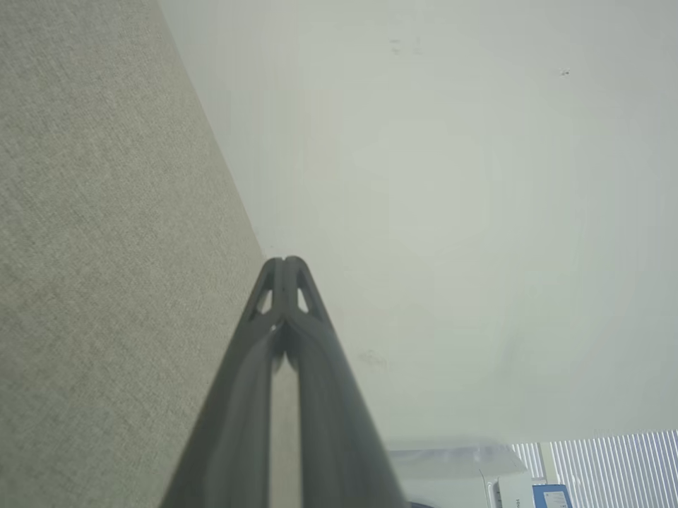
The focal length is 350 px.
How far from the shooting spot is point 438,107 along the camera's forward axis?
563mm

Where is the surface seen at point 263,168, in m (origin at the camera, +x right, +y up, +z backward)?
(-0.136, 0.156, -0.607)

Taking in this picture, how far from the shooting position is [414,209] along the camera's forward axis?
67.4cm

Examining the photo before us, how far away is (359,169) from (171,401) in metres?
0.492

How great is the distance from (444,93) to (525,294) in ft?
1.627

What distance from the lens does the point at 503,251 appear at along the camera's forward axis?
74.0 centimetres

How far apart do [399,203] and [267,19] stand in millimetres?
376

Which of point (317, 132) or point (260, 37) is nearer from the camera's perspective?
point (260, 37)

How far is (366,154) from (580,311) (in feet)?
2.099

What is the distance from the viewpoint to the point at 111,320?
0.586ft

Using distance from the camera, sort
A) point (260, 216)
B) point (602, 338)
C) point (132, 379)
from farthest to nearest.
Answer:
point (602, 338) > point (260, 216) > point (132, 379)

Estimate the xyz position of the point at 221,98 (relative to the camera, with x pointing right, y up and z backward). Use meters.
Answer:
(-0.189, 0.253, -0.531)

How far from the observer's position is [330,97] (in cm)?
54.1

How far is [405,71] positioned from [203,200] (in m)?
0.392

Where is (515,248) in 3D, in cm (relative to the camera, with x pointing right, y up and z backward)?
(35.3, 1.3, -73.7)

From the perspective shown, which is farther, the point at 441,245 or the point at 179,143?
the point at 441,245

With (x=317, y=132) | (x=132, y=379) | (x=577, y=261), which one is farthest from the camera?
(x=577, y=261)

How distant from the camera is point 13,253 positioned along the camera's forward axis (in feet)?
0.426

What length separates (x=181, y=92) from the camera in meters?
0.296

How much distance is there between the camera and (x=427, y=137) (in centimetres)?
59.0

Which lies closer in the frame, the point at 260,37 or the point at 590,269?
the point at 260,37

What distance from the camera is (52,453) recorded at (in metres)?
0.139

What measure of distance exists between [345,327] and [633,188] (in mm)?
628
